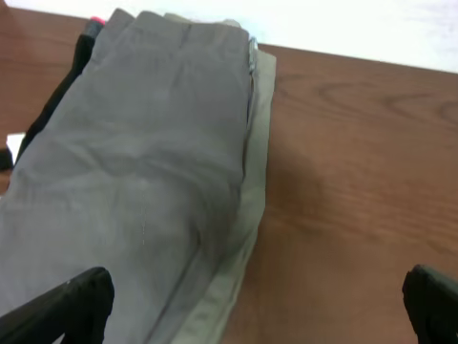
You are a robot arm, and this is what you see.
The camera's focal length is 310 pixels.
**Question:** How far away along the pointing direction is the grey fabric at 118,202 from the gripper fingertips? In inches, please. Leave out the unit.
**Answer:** 7.8

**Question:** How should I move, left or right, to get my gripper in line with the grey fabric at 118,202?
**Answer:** left

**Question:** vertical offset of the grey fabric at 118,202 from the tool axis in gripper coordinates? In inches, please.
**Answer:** down by 3.7

